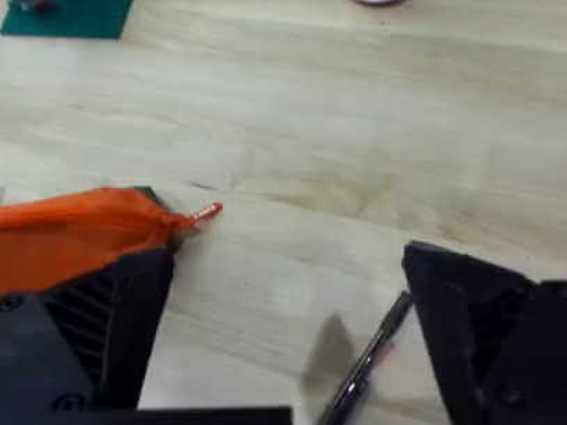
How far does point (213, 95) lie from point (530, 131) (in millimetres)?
286

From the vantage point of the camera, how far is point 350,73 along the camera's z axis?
47.2 centimetres

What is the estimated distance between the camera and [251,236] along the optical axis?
1.452 ft

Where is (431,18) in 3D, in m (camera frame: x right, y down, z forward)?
(0.136, -0.178, 0.471)

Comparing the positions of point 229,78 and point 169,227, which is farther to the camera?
point 229,78

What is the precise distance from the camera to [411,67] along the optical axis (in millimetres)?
459

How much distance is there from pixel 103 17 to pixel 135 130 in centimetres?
15.3

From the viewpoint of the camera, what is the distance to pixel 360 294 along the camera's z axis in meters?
0.40

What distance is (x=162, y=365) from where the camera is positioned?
1.391ft

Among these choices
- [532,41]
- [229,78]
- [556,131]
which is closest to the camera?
[556,131]

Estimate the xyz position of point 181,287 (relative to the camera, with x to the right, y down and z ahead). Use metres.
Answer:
(-0.088, 0.066, 0.442)

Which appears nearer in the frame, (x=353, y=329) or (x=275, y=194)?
(x=353, y=329)

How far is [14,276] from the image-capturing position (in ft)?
1.43

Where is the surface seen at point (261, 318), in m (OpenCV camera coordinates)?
(-0.018, 0.087, 0.417)

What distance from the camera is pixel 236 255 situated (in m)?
0.44

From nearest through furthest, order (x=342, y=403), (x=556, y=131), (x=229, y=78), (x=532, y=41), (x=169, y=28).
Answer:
1. (x=342, y=403)
2. (x=556, y=131)
3. (x=532, y=41)
4. (x=229, y=78)
5. (x=169, y=28)

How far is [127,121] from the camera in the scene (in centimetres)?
51.5

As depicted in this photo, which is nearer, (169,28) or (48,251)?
(48,251)

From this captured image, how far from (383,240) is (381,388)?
11.5 centimetres

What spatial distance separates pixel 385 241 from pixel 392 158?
0.07 metres

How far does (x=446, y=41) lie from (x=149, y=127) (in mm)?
291

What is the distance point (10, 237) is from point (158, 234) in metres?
0.11

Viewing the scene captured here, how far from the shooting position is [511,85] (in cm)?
43.2
